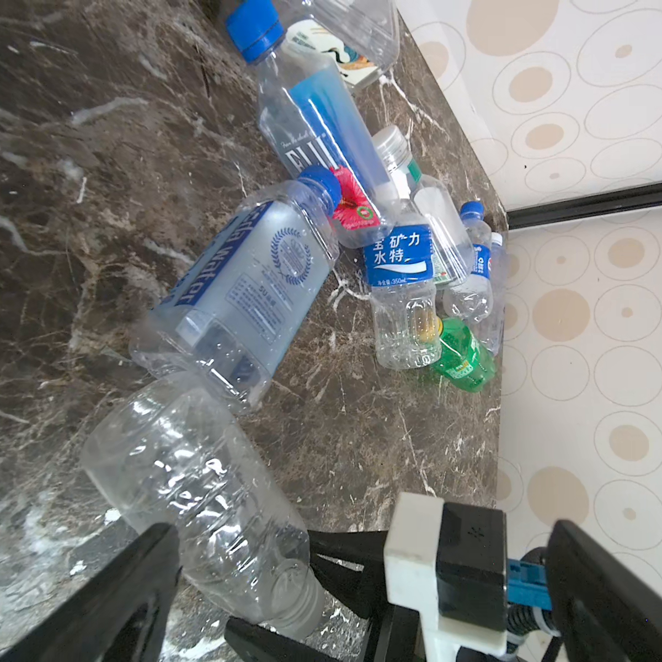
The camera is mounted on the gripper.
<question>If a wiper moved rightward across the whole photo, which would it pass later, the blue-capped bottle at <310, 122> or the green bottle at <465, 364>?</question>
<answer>the green bottle</answer>
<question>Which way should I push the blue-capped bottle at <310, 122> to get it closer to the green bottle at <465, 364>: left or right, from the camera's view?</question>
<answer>right</answer>
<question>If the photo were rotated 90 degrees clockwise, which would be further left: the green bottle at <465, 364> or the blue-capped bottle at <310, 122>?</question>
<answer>the green bottle</answer>
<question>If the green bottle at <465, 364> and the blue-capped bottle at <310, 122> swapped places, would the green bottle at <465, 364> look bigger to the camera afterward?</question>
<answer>yes</answer>
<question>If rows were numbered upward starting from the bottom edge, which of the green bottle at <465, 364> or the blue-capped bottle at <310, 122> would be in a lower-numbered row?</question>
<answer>the green bottle</answer>
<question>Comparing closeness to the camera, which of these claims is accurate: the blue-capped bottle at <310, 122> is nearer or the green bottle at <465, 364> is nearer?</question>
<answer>the blue-capped bottle is nearer</answer>
